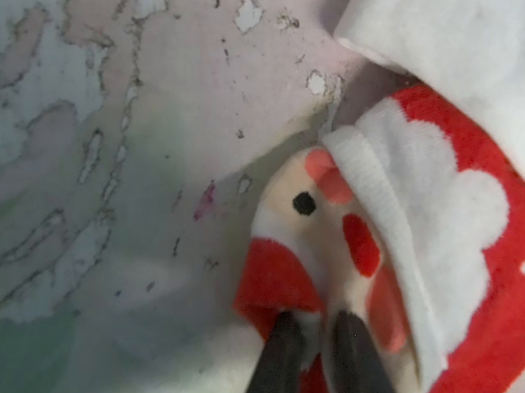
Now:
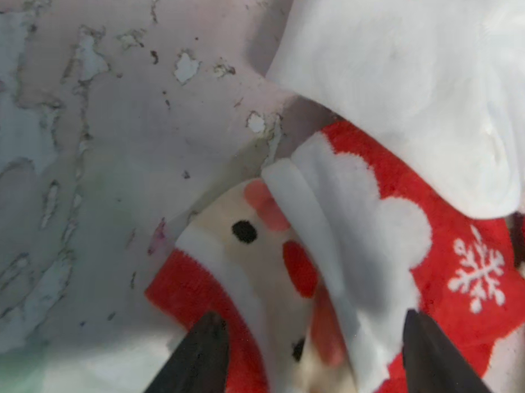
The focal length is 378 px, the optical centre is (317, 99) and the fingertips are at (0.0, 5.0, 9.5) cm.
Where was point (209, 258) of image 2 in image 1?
[266, 231]
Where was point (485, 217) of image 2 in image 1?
out of view
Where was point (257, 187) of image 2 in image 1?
[319, 155]
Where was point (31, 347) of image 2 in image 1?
[60, 316]
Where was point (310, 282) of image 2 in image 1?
[371, 260]
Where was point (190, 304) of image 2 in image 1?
[245, 281]
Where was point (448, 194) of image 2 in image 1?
out of view
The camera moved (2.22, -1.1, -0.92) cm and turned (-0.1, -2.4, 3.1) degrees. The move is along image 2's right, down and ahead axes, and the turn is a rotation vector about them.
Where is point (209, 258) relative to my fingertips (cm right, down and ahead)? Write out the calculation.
Match in image 1: (266, 231)
Lens distortion: small
With the camera's turn undone = (266, 231) rotated by (0.1, 2.4, -3.1) degrees = (289, 232)
Disparity in x = 289 − 209 = 80 px
Pixels from centre = 289 − 317 = -28 px
Depth = (focal length × move right − pixels from centre × move ahead) ÷ disparity = (378 × 2.22 − (-28) × (-0.92)) ÷ 80 = (839.16 − 25.76) ÷ 80 = 813.4 ÷ 80 = 10.2 cm
Right of the camera ≈ -2.9 cm
Down from the camera ≈ 4.0 cm
Offset = (right, down, depth) − fingertips = (-2.9, 4.0, 10.2) − (0.0, 5.0, 9.5) = (-2.9, -1.0, 0.7) cm
If I closed now, would that point be between the fingertips? maybe
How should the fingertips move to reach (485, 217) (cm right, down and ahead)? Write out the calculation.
Match in image 1: out of view, so can't triangulate
Estimated depth ≈ 11.0 cm
Right of the camera ≈ 4.9 cm
Down from the camera ≈ 3.2 cm
Offset = (right, down, depth) − fingertips = (4.9, 3.2, 11.0) − (0.0, 5.0, 9.5) = (4.9, -1.8, 1.5) cm
If I closed now, would that point be between the fingertips? no
